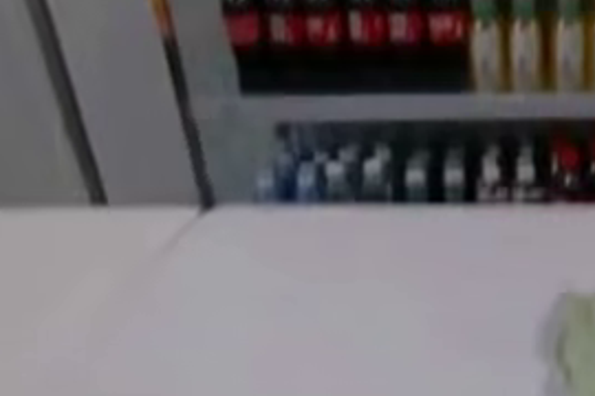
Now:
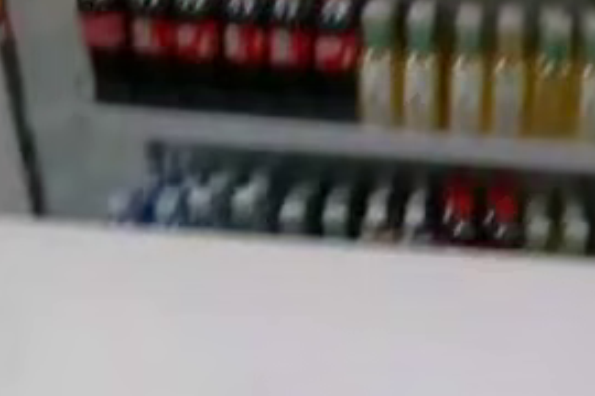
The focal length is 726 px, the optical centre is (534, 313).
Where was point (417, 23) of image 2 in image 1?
out of view
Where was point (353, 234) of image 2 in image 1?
[471, 194]
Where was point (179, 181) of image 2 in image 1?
[311, 157]
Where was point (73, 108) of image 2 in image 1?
[223, 100]
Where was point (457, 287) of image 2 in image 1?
out of view
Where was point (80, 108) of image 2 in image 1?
[228, 100]
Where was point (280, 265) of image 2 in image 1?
[465, 227]
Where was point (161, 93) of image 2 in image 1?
[297, 79]
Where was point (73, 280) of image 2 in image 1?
[314, 250]
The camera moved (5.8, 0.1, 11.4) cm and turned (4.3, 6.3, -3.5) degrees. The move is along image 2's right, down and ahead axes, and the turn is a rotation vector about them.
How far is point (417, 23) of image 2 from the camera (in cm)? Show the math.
Same point in image 1: out of view, so can't triangulate
Estimated depth: about 115.9 cm
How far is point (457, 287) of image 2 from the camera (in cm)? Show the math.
Same point in image 1: out of view, so can't triangulate
Estimated depth: about 52.9 cm
